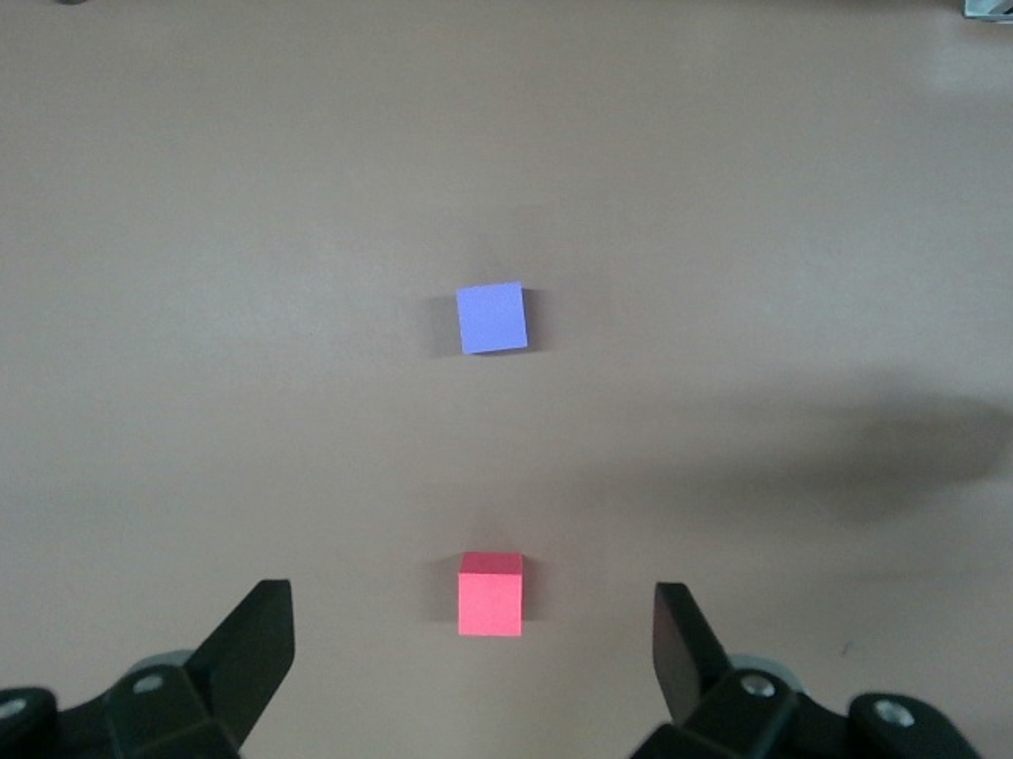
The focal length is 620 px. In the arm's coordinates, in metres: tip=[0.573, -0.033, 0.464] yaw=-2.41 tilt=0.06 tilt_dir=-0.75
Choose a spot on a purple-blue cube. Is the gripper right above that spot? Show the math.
Purple-blue cube: pixel (491, 309)
Where the gripper would land: (505, 433)
Gap right in the image: about -0.009 m
Gap up in the image: about 0.122 m
Image right, in the arm's axes = (cos(yaw), sin(yaw)) = (cos(-2.41), sin(-2.41)) = (-0.744, -0.668)
Image up, in the arm's axes = (-sin(yaw), cos(yaw)) = (0.668, -0.744)
Move = gap right * image right + gap up * image up = -0.009 * (-0.744, -0.668) + 0.122 * (0.668, -0.744) = (0.088, -0.085) m
Goal = tip + move = (0.573, -0.033) + (0.088, -0.085) = (0.661, -0.118) m
Length of the move = sqrt(0.088^2 + (-0.085)^2) = 0.122 m
Lined up (within 0.02 m)? 0.122 >= 0.02, so no
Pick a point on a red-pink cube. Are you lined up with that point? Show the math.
Red-pink cube: pixel (491, 584)
Where the gripper would land: (505, 433)
Gap right in the image: about -0.014 m
Gap up in the image: about -0.138 m
Image right, in the arm's axes = (cos(yaw), sin(yaw)) = (cos(-2.41), sin(-2.41)) = (-0.744, -0.668)
Image up, in the arm's axes = (-sin(yaw), cos(yaw)) = (0.668, -0.744)
Move = gap right * image right + gap up * image up = -0.014 * (-0.744, -0.668) + (-0.138) * (0.668, -0.744) = (-0.082, 0.112) m
Goal = tip + move = (0.573, -0.033) + (-0.082, 0.112) = (0.491, 0.079) m
Length of the move = sqrt((-0.082)^2 + 0.112^2) = 0.139 m
Lined up (within 0.02 m)? 0.139 >= 0.02, so no
